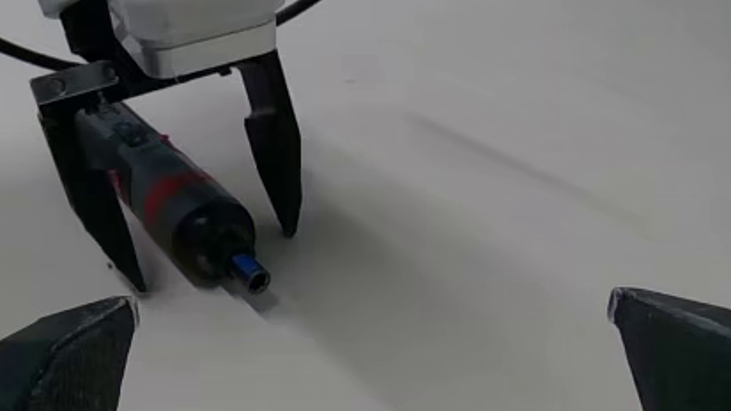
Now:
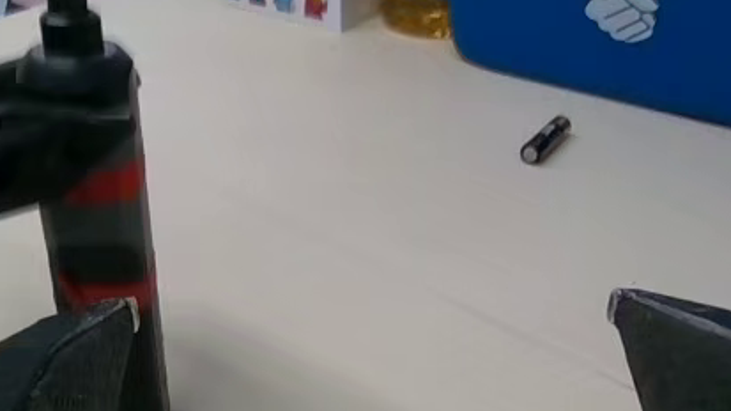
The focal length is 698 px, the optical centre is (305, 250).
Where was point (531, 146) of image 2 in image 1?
out of view
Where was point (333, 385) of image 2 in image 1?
[639, 207]
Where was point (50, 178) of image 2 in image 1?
moved
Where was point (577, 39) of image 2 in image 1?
out of view
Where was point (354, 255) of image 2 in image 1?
[650, 106]
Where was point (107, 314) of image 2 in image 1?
on the gripper
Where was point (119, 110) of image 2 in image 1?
moved
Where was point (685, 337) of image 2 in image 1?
on the gripper
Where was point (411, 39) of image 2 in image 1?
out of view
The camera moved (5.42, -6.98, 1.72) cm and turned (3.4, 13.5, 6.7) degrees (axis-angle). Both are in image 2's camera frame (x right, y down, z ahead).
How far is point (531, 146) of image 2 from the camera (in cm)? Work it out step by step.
Same point in image 1: out of view, so can't triangulate
Depth by eye ≈ 43.5 cm
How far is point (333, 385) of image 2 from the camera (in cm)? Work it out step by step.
Same point in image 1: (639, 207)
Lens distortion: small
Corrected for the turn = (639, 207) rotated by (-3.4, -13.5, -6.7) degrees = (450, 224)
Disparity in y = 224 − 385 = -161 px
Pixels from centre = 224 − 250 = -26 px
Depth = (focal length × move down − pixels from centre × move ahead) / disparity = (698 × (-6.98) − (-26) × 1.72) / (-161) = (-4872.04 − (-44.72)) / (-161) = -4827.32 / (-161) = 30.0 cm
